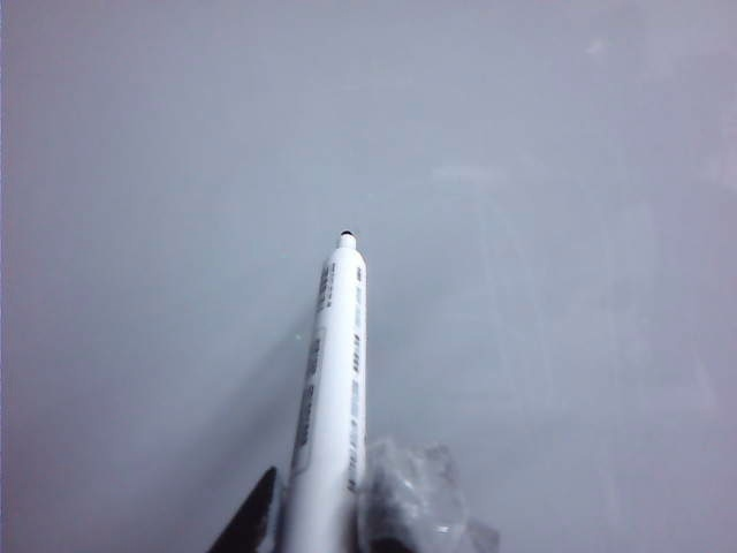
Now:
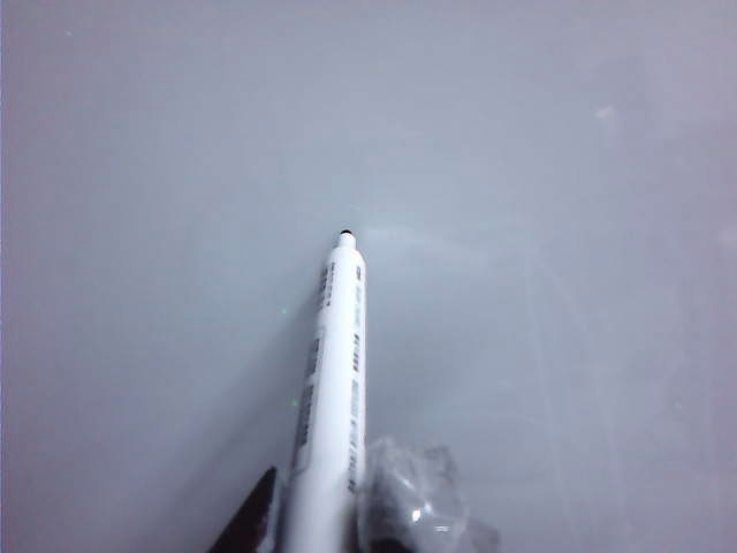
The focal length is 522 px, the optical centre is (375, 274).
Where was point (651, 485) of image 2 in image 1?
[576, 367]
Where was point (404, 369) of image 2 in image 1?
[392, 287]
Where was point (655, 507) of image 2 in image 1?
[580, 383]
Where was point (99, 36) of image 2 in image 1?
[137, 22]
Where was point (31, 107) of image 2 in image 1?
[82, 82]
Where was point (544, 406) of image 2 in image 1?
[497, 311]
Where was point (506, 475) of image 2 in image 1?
[470, 364]
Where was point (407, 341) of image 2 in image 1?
[394, 266]
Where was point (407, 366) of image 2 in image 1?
[394, 285]
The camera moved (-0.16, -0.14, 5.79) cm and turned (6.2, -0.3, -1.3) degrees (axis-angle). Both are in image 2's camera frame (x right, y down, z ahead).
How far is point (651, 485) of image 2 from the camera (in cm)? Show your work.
Same point in image 1: (576, 367)
Lens distortion: small
Corrected for the turn = (576, 367) rotated by (-6.2, 0.3, 1.3) degrees = (582, 432)
Shift in x = 582 - 651 = -69 px
Pixels from centre = 582 - 375 = 207 px
Depth = (focal length · move right - pixels from centre · move ahead) / shift = (522 · (-0.16) - 207 · 5.79) / (-69) = (-83.52 - 1198.53) / (-69) = -1282.05 / (-69) = 18.6 cm
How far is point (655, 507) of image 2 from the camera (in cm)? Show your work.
Same point in image 1: (580, 383)
Lens distortion: small
Corrected for the turn = (580, 383) rotated by (-6.2, 0.3, 1.3) degrees = (586, 449)
Shift in x = 586 - 655 = -69 px
Pixels from centre = 586 - 375 = 211 px
Depth = (focal length · move right - pixels from centre · move ahead) / shift = (522 · (-0.16) - 211 · 5.79) / (-69) = (-83.52 - 1221.69) / (-69) = -1305.21 / (-69) = 18.9 cm
